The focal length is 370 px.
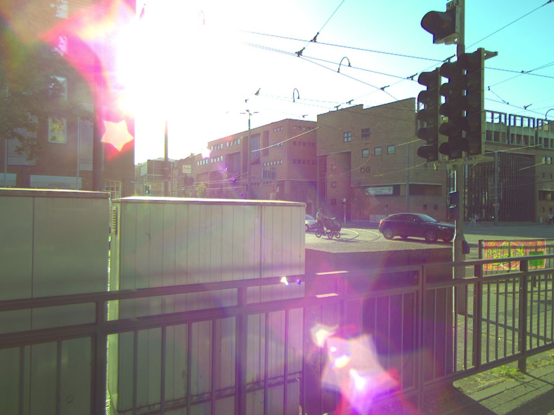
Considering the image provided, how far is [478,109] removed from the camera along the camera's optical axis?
505 centimetres

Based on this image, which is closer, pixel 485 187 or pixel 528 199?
pixel 485 187

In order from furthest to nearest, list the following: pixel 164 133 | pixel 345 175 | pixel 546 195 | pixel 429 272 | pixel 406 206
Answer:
pixel 546 195, pixel 345 175, pixel 406 206, pixel 164 133, pixel 429 272

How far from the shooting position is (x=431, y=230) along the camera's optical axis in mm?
21034

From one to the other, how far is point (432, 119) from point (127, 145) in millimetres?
25249

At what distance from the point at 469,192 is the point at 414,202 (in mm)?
11255

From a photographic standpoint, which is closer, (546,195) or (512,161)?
(512,161)

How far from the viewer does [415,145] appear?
580 cm

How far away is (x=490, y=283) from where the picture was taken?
837cm

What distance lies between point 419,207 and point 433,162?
206ft

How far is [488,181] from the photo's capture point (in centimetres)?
6215

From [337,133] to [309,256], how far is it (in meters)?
65.1

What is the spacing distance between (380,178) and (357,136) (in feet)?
30.6

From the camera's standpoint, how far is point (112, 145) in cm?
2640

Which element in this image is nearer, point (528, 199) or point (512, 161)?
point (512, 161)

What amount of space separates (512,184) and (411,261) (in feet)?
231

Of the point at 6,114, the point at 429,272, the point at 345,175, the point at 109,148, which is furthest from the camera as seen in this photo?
the point at 345,175

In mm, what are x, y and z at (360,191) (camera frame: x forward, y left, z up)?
(63568, -13818, 2503)

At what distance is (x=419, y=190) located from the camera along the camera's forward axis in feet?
227

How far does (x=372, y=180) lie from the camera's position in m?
68.9

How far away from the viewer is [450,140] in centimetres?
537

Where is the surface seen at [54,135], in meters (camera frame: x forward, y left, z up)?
(24.51, 15.26, 4.74)

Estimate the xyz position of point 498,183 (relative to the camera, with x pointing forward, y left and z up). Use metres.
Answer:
(60.70, -34.31, 3.68)
